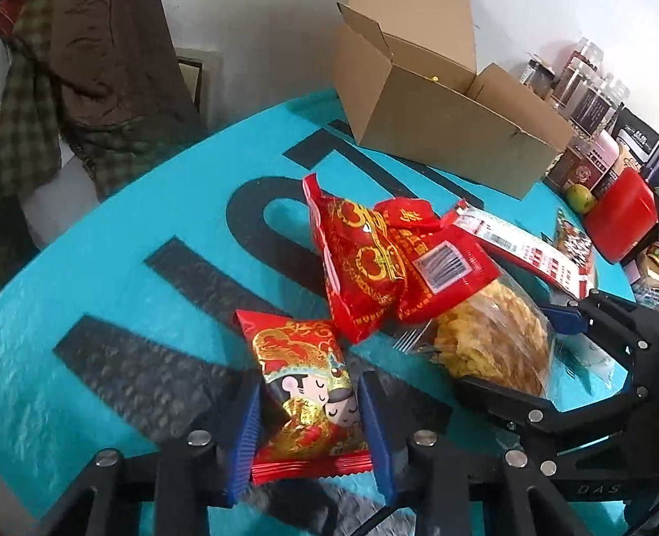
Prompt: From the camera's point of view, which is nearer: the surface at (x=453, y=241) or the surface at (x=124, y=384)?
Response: the surface at (x=124, y=384)

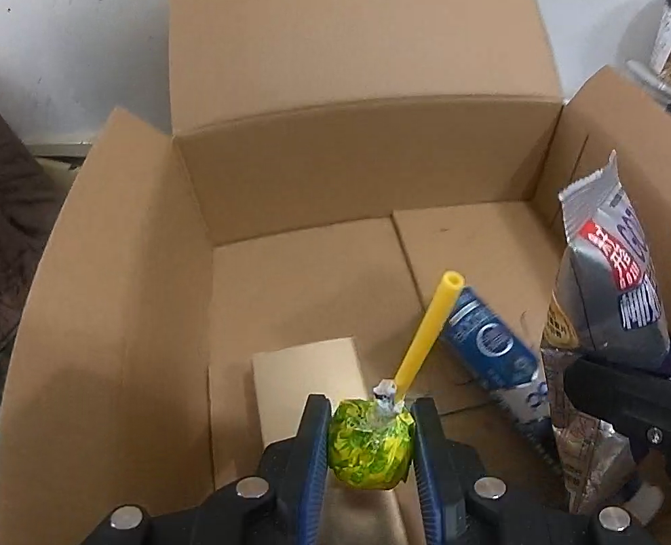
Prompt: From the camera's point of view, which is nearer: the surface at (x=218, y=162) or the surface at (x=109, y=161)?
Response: the surface at (x=109, y=161)

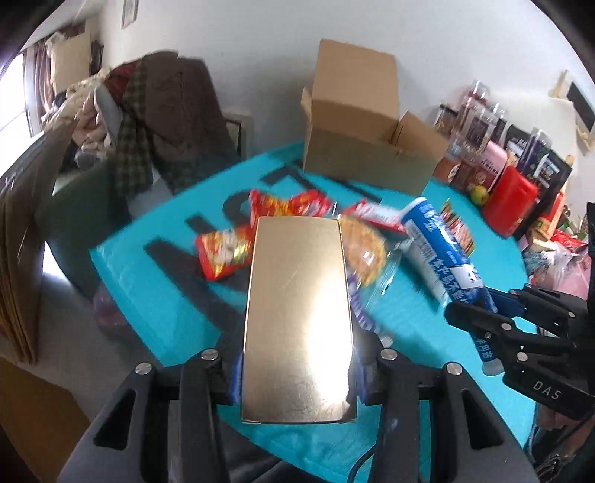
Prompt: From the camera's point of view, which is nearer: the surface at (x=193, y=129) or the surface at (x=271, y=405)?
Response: the surface at (x=271, y=405)

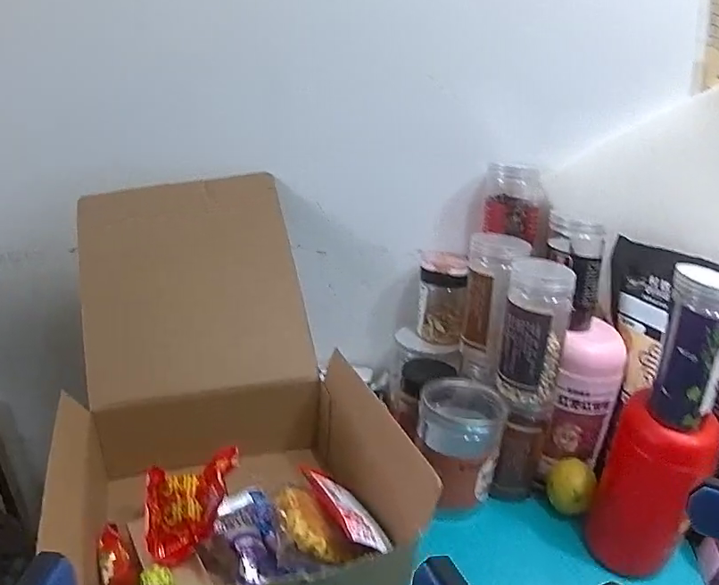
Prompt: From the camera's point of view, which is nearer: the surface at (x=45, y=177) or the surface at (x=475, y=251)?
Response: the surface at (x=475, y=251)

